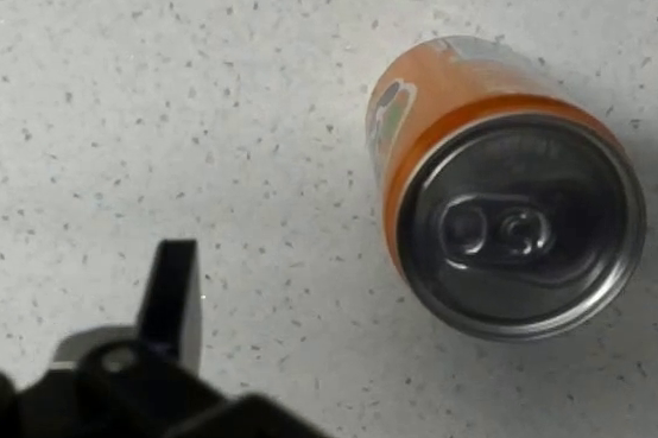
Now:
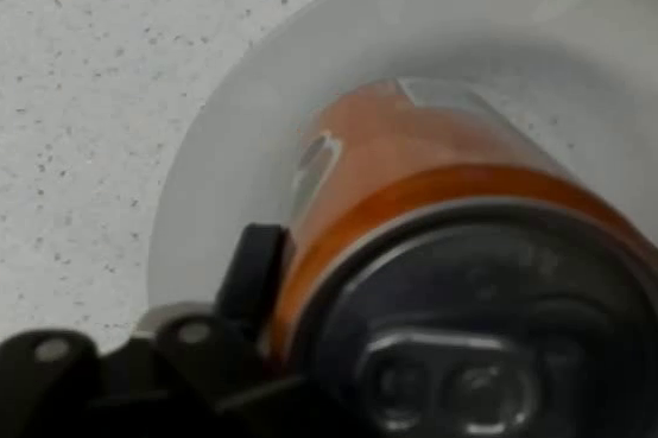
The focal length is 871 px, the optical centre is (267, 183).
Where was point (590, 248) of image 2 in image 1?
on the gripper
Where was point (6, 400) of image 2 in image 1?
on the gripper
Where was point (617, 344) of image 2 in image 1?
on the gripper
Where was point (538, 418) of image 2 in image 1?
on the gripper
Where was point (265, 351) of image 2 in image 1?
on the gripper
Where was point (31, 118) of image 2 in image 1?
out of view
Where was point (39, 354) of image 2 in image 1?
on the gripper
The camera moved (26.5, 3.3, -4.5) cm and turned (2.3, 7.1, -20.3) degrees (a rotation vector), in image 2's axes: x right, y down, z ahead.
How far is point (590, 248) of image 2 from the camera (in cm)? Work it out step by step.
Same point in image 1: it moves with the camera, so can't triangulate
Estimated depth ≈ 11.0 cm
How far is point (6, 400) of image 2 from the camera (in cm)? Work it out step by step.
Same point in image 1: it moves with the camera, so can't triangulate
Estimated depth ≈ 10.6 cm
